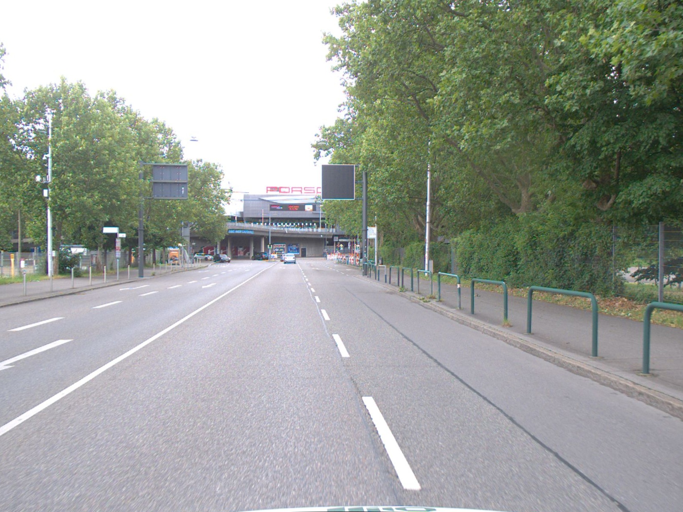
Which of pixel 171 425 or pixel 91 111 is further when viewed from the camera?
pixel 91 111

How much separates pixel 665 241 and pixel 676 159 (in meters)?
2.51

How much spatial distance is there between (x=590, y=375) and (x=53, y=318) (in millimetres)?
13391

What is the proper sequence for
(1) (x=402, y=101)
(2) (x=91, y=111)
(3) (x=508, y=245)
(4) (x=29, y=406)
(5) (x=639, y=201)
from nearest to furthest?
(4) (x=29, y=406) < (5) (x=639, y=201) < (3) (x=508, y=245) < (1) (x=402, y=101) < (2) (x=91, y=111)

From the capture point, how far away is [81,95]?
4135 centimetres

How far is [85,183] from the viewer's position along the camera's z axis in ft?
144

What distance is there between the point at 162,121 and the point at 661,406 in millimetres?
68605

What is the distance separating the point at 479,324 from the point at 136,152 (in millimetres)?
33951

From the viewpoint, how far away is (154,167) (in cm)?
4871

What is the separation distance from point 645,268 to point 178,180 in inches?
1384

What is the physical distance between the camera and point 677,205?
728 inches

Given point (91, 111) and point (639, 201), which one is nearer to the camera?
point (639, 201)

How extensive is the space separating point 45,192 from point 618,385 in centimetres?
3919

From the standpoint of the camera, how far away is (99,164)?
140ft

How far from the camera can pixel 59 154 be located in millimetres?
39563

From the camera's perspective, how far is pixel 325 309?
766 inches

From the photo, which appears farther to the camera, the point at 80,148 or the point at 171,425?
the point at 80,148

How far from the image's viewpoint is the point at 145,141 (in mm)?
52219

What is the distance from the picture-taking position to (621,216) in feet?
59.0

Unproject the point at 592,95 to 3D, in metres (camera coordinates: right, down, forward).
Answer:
(6.34, -3.87, 17.34)

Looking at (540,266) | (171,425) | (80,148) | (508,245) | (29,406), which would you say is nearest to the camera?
(171,425)

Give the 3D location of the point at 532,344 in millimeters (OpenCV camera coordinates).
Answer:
(3239, 1434, 11656)

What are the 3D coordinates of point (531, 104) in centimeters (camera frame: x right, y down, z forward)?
(510, -388, 1840)
